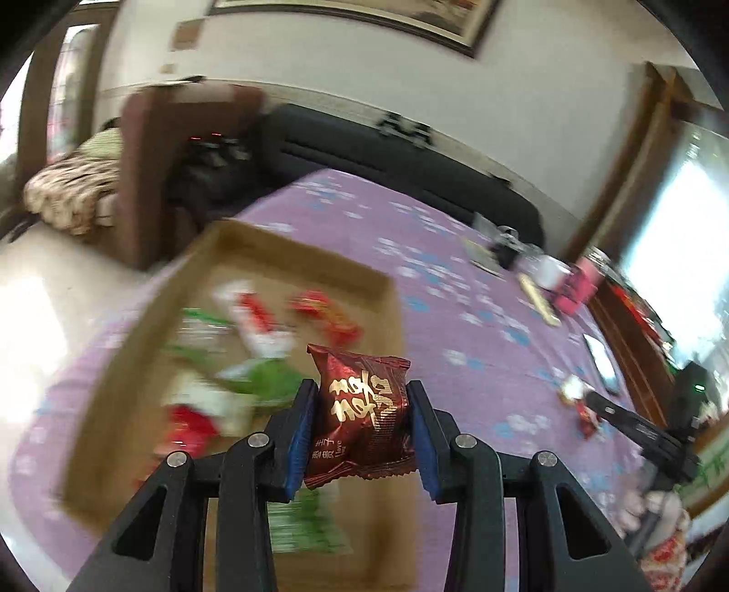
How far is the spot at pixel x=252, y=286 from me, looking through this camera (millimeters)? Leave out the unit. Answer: 265
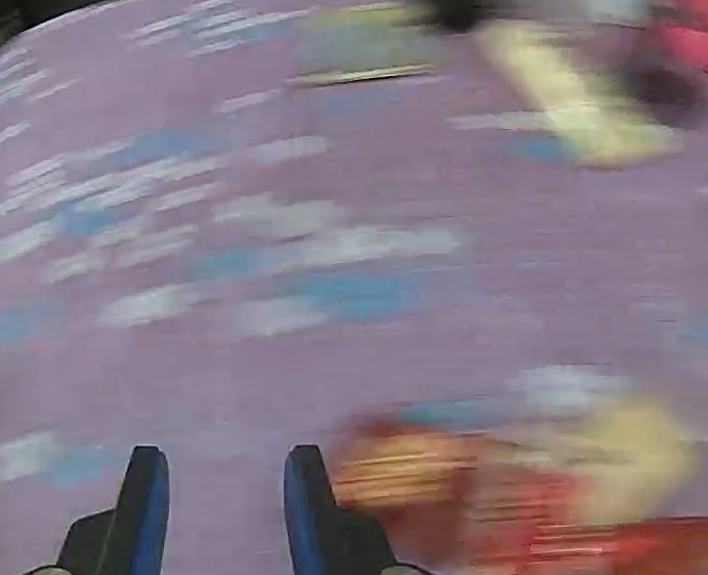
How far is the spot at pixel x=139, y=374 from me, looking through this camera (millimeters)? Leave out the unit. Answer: 252
